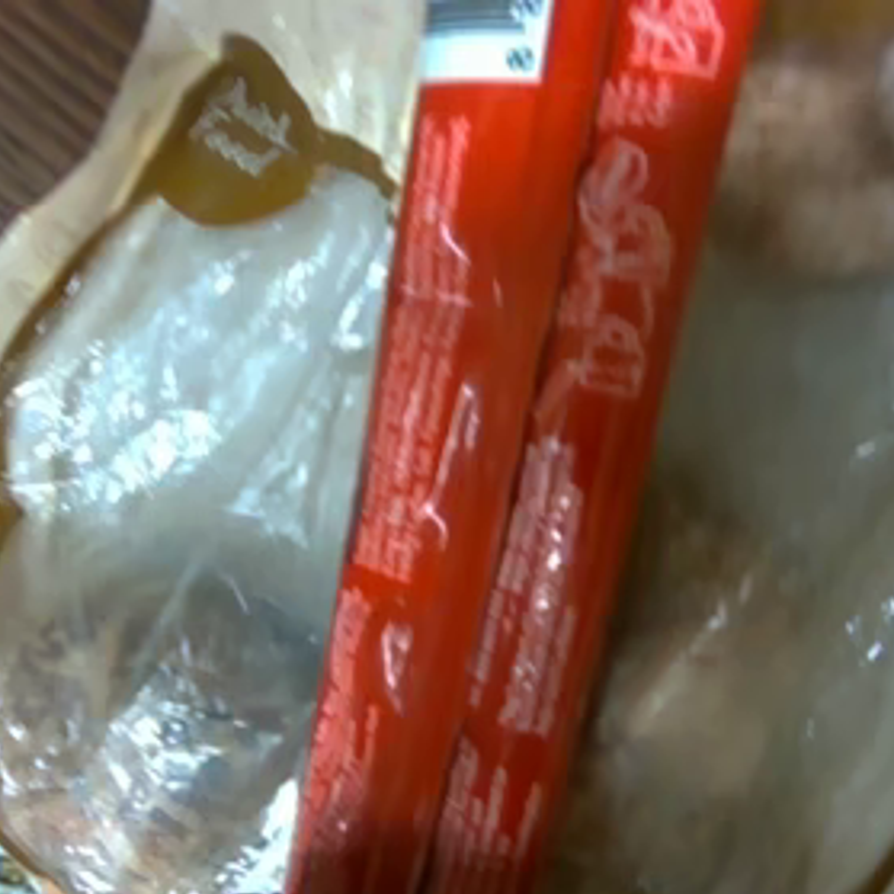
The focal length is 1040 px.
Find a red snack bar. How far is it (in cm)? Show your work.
Location: (498, 482)
Edge pixels: (361, 494), (505, 525)
Apparent size = √((505 - 361)² + (525 - 494)²) = 147 px
True size ≈ 1.2 cm
Distance from the camera = focal length · true size / apparent size = 1040 · 1.2 / 147 = 8.5 cm
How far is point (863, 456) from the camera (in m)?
0.101
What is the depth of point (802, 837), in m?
0.102
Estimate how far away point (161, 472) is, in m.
0.121
